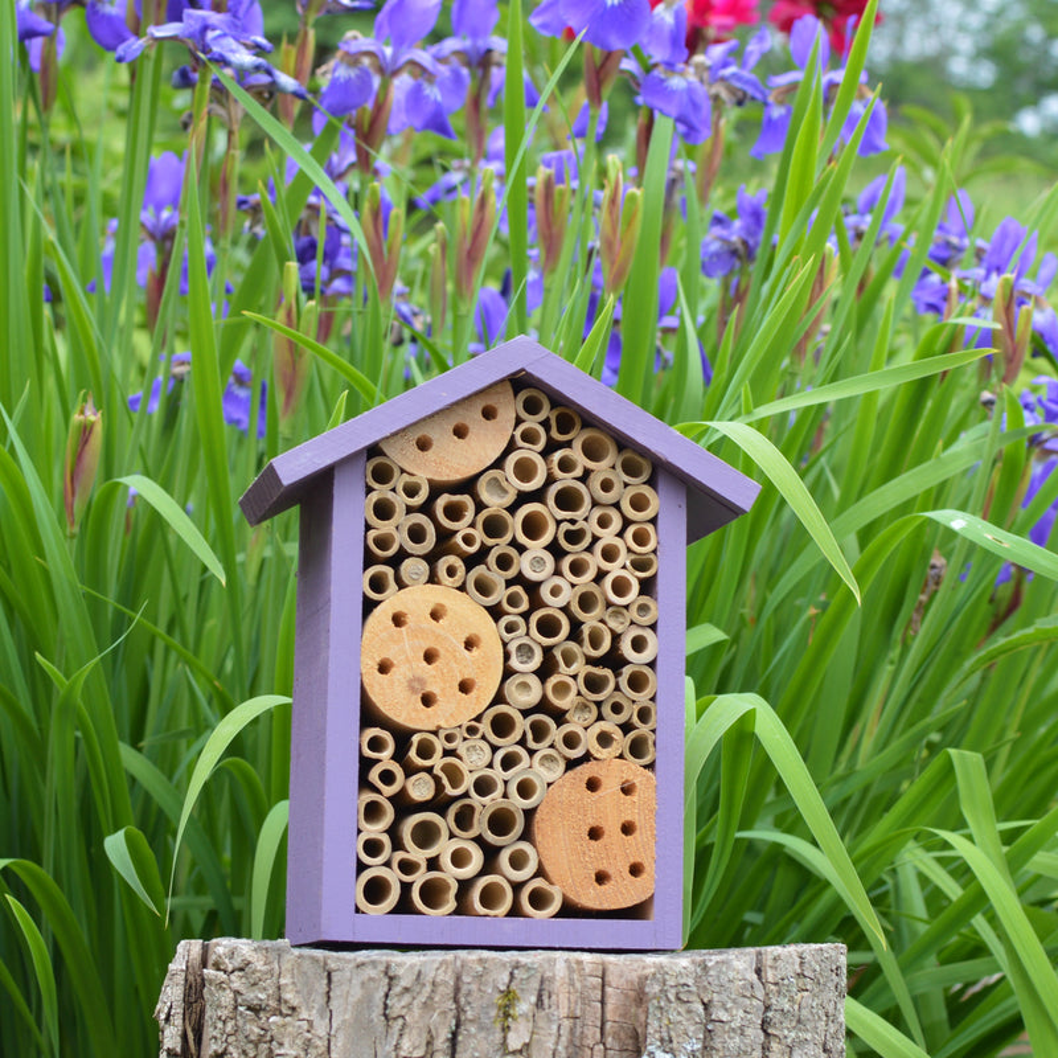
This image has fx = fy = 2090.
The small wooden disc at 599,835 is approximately 50mm in width.
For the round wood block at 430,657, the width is 59mm.
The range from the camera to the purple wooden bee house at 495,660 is 860mm.
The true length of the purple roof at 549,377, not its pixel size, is 204mm.
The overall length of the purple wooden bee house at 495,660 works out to 253mm.
